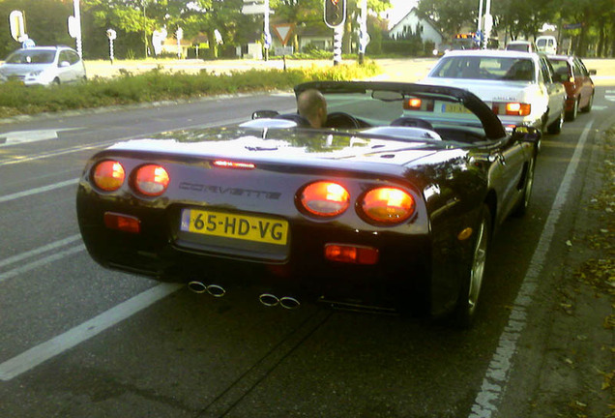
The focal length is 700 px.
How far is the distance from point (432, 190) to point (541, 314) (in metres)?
1.47

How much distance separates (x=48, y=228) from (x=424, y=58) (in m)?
64.5

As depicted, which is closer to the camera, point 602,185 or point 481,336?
point 481,336

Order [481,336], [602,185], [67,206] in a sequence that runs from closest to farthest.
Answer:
[481,336] → [67,206] → [602,185]

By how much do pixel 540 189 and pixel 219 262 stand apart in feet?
18.9

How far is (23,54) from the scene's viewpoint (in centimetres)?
2042

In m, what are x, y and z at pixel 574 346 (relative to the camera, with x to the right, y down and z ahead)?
(1.37, 0.70, 3.58)

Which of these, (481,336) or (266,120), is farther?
(266,120)

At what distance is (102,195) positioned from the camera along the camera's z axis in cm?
334

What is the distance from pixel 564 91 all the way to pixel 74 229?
35.8 ft

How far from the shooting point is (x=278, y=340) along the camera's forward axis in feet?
11.6

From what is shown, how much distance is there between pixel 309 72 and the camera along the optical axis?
29500 mm

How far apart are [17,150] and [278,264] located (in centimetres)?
826

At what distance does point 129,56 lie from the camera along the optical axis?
61.4 meters

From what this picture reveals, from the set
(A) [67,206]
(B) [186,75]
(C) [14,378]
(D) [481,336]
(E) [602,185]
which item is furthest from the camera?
(B) [186,75]

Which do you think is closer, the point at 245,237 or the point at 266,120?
the point at 245,237

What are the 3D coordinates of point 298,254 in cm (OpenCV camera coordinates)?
(-4, 20, 299)

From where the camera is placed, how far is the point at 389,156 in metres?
3.23

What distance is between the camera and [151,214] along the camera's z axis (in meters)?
3.20

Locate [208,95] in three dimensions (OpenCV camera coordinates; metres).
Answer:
(-3.20, -3.66, 22.59)

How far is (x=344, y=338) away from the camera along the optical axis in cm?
360

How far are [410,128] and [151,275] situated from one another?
1667mm

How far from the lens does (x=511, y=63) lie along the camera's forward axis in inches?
427
